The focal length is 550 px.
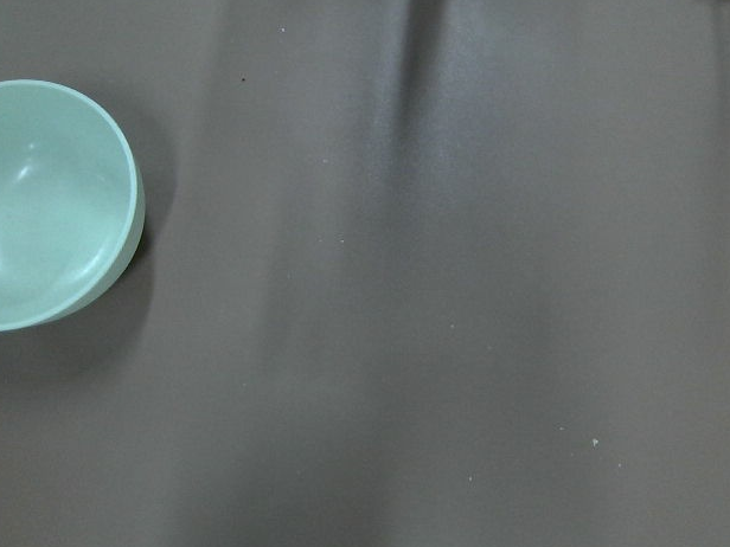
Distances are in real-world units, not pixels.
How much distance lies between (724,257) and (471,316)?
15.6 centimetres

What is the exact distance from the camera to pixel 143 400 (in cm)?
31.4

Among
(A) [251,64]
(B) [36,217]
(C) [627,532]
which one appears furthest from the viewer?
(A) [251,64]

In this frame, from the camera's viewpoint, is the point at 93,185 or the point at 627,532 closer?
the point at 627,532

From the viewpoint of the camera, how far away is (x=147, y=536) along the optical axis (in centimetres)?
30.0

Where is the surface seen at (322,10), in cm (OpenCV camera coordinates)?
(-2.8, -17.5, 36.1)

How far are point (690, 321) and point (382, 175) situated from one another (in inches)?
7.88

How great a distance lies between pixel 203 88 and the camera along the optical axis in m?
0.351

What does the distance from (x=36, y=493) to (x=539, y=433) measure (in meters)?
0.283

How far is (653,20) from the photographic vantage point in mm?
356

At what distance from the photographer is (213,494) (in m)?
0.304

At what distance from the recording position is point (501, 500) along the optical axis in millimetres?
302

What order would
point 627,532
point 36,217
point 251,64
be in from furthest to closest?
point 251,64 > point 36,217 > point 627,532

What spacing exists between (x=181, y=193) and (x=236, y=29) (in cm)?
11.7

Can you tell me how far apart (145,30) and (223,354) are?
221 mm

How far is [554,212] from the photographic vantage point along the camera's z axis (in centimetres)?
33.2

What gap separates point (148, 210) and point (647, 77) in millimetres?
325

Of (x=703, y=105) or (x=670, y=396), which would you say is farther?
(x=703, y=105)

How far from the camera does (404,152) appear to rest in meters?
0.341

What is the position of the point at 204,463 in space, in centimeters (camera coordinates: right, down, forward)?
(-9.0, 10.6, 30.7)

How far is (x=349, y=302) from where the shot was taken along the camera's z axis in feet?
1.061

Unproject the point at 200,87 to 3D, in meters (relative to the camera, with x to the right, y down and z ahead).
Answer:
(-0.106, -0.120, 0.351)

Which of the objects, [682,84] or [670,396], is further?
[682,84]
